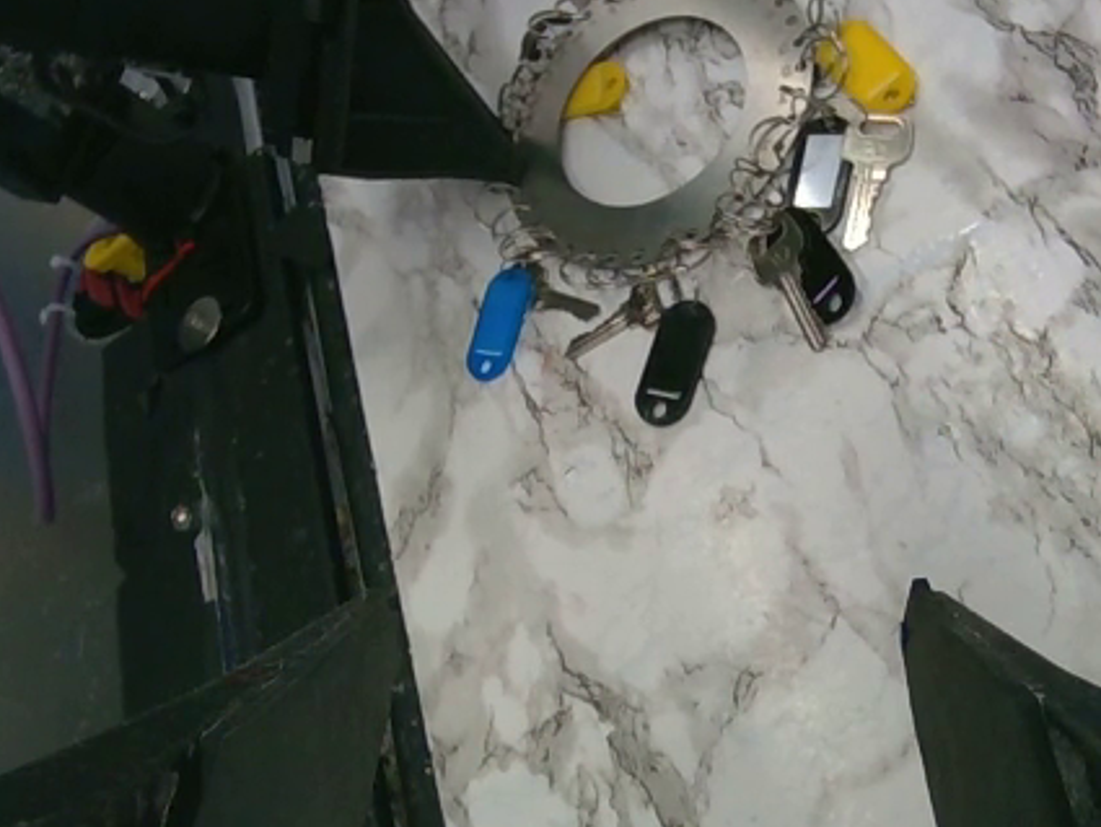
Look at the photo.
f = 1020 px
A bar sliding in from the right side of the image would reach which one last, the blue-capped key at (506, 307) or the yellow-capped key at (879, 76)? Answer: the blue-capped key
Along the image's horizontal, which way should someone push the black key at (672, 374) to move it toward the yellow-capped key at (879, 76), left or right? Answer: right
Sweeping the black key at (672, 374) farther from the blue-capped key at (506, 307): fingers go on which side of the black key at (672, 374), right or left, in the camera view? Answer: left
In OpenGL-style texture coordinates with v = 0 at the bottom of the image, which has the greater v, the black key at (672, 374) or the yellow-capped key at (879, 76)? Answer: the yellow-capped key
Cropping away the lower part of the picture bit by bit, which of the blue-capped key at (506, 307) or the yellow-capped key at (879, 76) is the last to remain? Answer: the yellow-capped key
